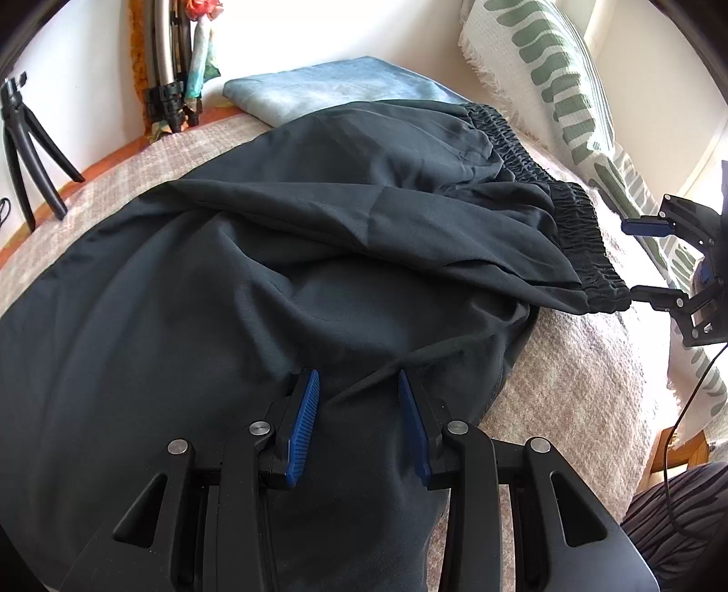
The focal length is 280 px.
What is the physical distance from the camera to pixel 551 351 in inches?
5.91

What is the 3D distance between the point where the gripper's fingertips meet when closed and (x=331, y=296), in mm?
40

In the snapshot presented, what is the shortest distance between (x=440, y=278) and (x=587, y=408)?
0.465ft

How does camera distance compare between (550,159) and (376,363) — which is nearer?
(376,363)

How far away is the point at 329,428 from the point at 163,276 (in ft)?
0.406

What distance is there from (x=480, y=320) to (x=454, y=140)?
18.6 centimetres

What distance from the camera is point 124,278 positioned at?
12.5cm

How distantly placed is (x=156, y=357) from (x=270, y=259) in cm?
8.1

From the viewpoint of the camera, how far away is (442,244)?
0.443 ft

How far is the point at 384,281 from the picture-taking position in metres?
0.139

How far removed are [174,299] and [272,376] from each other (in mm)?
71

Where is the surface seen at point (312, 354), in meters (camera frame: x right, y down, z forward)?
(-0.020, 0.023, 0.118)

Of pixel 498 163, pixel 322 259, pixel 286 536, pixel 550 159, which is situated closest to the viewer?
pixel 286 536

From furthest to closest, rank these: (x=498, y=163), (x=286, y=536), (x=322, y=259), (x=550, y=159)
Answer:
(x=550, y=159) > (x=498, y=163) > (x=322, y=259) > (x=286, y=536)

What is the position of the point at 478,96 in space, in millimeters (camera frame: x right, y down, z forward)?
(245, -419, 416)

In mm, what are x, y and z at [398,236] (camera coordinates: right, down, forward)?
(20, -33, 135)

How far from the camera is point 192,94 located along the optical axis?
19.6cm

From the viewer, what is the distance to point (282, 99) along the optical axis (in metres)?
0.237

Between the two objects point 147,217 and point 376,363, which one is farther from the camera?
point 147,217

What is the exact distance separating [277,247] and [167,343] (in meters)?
0.078

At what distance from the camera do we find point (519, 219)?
0.571 feet

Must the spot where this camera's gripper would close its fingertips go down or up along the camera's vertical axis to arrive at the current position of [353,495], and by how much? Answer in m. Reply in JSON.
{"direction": "down", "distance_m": 0.044}

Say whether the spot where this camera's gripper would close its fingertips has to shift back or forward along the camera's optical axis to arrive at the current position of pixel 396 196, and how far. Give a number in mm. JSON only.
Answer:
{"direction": "forward", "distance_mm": 24}

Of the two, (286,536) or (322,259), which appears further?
(322,259)

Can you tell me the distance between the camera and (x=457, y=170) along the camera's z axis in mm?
199

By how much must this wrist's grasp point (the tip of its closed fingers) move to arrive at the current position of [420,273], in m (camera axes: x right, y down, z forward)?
(0.032, -0.050, 0.009)

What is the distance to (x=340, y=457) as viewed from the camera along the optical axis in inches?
4.04
